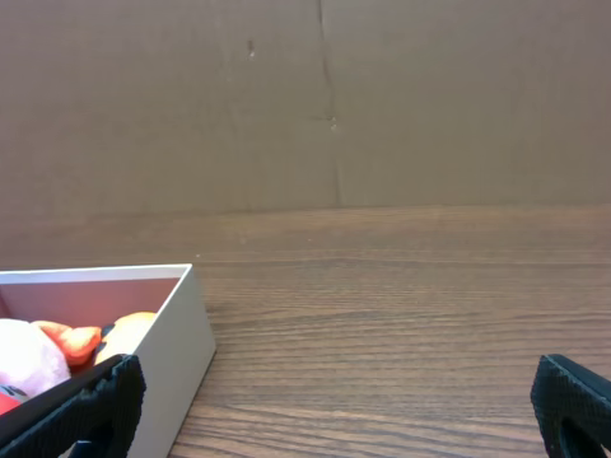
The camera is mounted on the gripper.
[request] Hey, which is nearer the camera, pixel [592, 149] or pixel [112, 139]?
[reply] Pixel [592, 149]
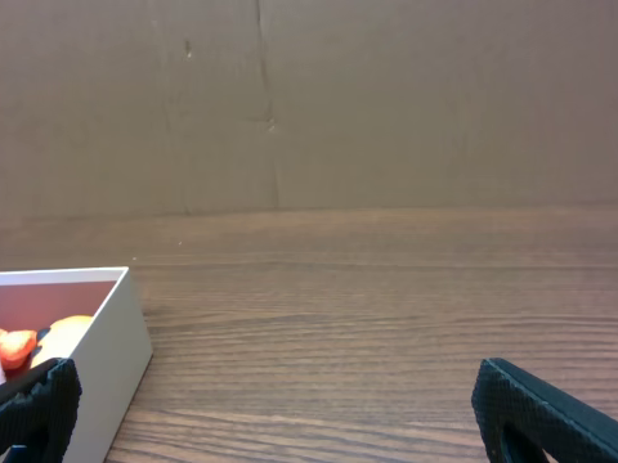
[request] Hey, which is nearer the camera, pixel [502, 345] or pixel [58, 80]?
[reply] Pixel [502, 345]
